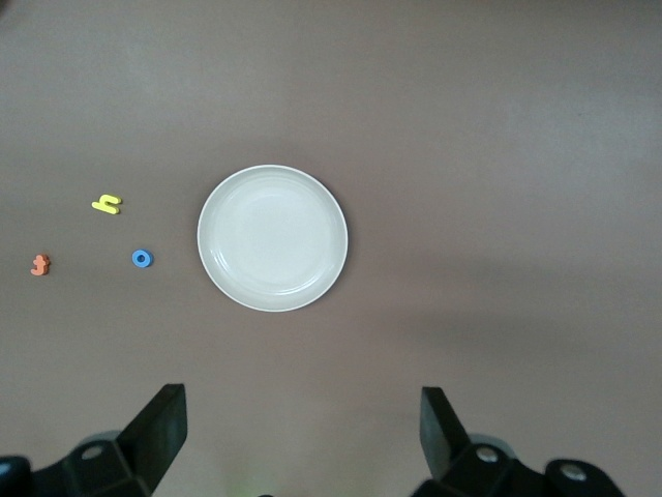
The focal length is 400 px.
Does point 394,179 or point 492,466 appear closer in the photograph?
point 492,466

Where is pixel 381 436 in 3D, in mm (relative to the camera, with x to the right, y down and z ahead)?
(74, 292, 624)

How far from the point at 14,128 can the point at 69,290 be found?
0.750ft

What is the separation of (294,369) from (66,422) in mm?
375

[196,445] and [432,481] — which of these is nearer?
[432,481]

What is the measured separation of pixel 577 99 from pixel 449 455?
0.549m

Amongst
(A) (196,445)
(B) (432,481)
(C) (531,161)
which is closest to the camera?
(B) (432,481)

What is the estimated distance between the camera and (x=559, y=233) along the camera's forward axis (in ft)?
1.809

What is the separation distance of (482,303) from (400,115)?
0.944ft

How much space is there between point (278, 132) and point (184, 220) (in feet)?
0.583

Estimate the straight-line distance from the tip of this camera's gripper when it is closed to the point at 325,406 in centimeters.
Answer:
48.5

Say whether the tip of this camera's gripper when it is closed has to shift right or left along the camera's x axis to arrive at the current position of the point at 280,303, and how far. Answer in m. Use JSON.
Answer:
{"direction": "left", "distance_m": 0.063}

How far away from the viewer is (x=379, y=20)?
494 millimetres

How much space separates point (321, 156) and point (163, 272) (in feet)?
0.909

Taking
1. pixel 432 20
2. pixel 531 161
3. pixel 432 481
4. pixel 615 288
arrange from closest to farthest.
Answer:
pixel 432 481, pixel 432 20, pixel 531 161, pixel 615 288

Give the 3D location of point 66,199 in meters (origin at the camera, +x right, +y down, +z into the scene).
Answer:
(-0.368, -0.070, 0.547)

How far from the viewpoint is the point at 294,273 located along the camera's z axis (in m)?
0.563

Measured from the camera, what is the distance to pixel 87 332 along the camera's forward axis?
0.591 metres

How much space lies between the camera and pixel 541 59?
0.502m

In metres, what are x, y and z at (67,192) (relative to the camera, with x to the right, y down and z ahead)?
(-0.365, -0.080, 0.545)

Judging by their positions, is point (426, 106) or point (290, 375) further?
point (290, 375)

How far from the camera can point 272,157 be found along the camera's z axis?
20.96 inches

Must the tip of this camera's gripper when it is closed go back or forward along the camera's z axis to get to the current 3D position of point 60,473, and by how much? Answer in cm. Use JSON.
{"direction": "back", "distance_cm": 6.3}

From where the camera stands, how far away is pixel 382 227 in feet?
1.810

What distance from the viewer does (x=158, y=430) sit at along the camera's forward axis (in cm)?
12.6

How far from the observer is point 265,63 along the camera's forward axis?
1.661 feet

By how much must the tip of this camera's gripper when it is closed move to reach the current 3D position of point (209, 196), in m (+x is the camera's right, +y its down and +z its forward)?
(-0.149, -0.129, 0.352)
